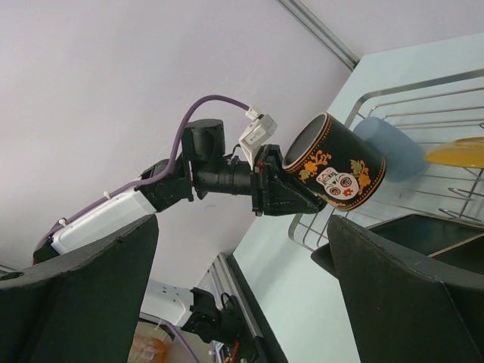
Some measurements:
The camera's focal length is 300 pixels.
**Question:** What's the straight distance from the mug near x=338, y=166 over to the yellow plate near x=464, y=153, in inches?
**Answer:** Roughly 5.4 in.

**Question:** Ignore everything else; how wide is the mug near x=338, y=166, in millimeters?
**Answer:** Close to 136 mm.

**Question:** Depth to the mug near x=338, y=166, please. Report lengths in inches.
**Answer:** Maybe 15.6 in.

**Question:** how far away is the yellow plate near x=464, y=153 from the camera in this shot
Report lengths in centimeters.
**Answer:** Somewhere near 30.7 cm.

